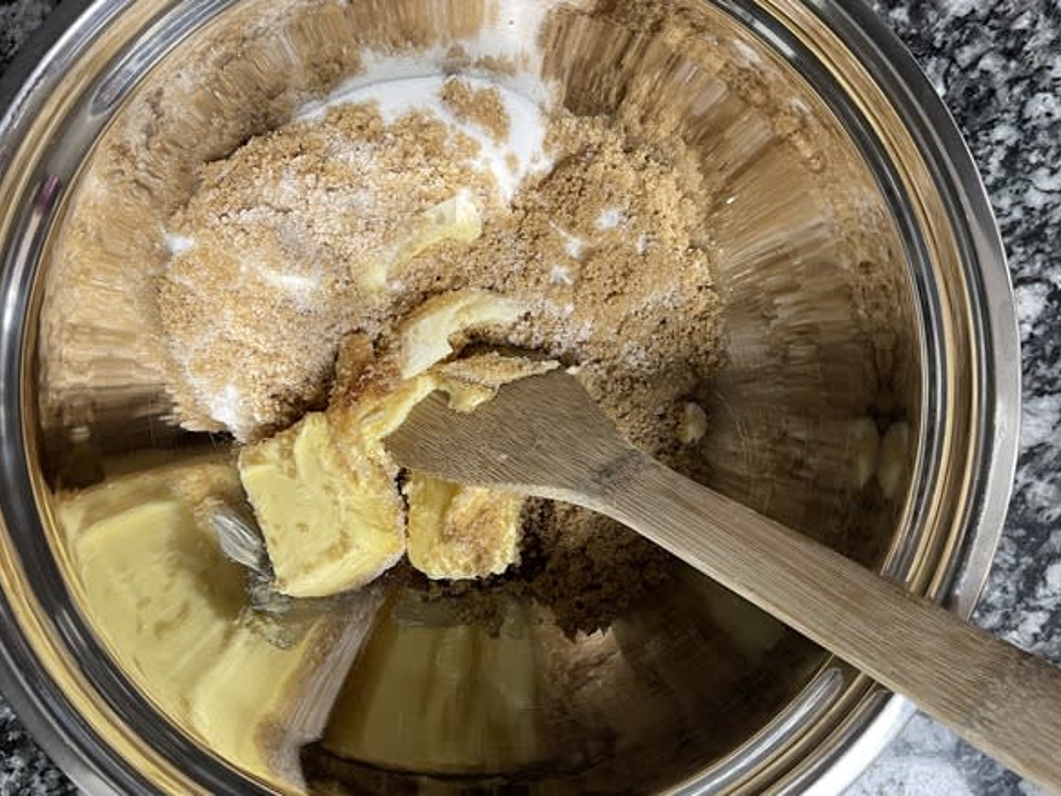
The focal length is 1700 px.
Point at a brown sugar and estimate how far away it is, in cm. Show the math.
Position in the image: (529, 253)
Endpoints: (175, 215), (714, 362)
Apparent size = √((714 − 175)² + (362 − 215)²) = 559 px
Real size ≈ 14.0 cm
Depth = focal length × real size ÷ apparent size = 1700 × 14.0 ÷ 559 = 42.6 cm
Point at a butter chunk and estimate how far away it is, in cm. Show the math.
Position in the image: (324, 507)
Endpoints: (291, 427), (358, 586)
Apparent size = √((358 − 291)² + (586 − 427)²) = 173 px
Real size ≈ 4.1 cm
Depth = focal length × real size ÷ apparent size = 1700 × 4.1 ÷ 173 = 40.3 cm
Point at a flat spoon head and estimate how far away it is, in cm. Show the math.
Position in the image: (516, 440)
Endpoints: (384, 438), (640, 455)
Apparent size = √((640 − 384)² + (455 − 438)²) = 257 px
Real size ≈ 6.0 cm
Depth = focal length × real size ÷ apparent size = 1700 × 6.0 ÷ 257 = 39.7 cm
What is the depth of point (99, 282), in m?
0.397
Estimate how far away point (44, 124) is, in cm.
37.2
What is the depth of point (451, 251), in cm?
42.5
